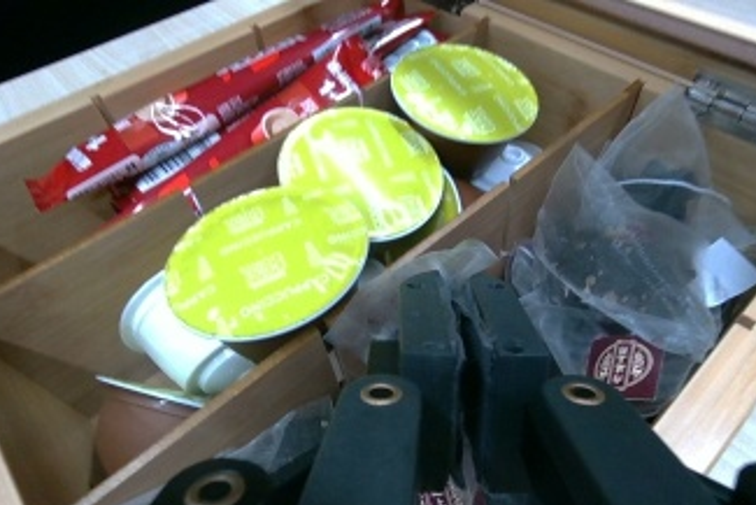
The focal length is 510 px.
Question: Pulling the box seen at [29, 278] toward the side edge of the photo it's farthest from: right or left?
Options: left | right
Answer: right

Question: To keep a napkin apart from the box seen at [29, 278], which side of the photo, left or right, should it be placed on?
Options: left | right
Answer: right

